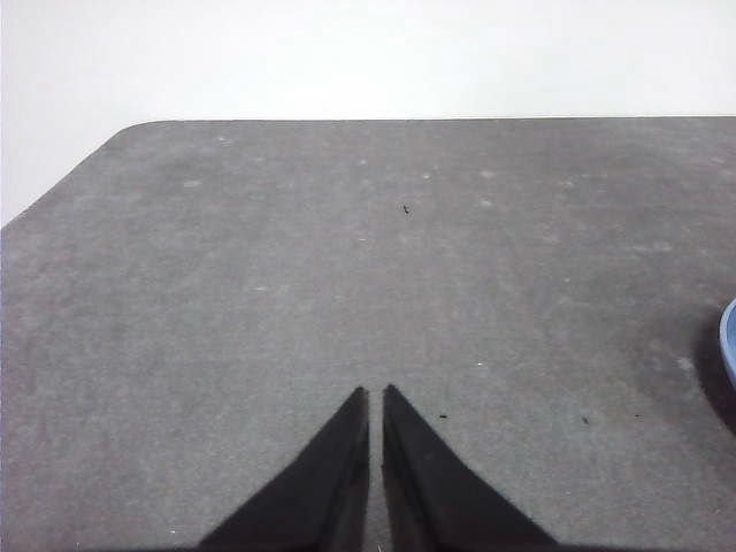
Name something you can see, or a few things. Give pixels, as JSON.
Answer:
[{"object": "blue plate", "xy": [730, 340]}]

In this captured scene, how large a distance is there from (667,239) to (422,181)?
229 mm

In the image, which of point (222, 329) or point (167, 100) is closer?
point (222, 329)

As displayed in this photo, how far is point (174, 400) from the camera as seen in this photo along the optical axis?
28.2 centimetres

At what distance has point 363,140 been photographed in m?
0.639

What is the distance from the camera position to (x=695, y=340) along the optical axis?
32.4 cm

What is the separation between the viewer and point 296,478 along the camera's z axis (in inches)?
3.25

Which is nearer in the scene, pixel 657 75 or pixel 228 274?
pixel 228 274

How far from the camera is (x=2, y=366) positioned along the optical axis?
30.5cm

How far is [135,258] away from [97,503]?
219mm

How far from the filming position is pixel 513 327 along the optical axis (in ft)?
1.100

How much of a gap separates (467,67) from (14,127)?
59.4cm

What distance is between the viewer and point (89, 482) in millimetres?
239

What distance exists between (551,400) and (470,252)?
16.1cm

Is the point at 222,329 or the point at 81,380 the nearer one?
the point at 81,380

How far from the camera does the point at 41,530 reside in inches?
8.63

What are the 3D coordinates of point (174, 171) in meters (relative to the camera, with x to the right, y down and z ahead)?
(-0.215, -0.111, 0.556)

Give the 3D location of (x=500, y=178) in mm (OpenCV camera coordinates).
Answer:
(129, -102, 543)
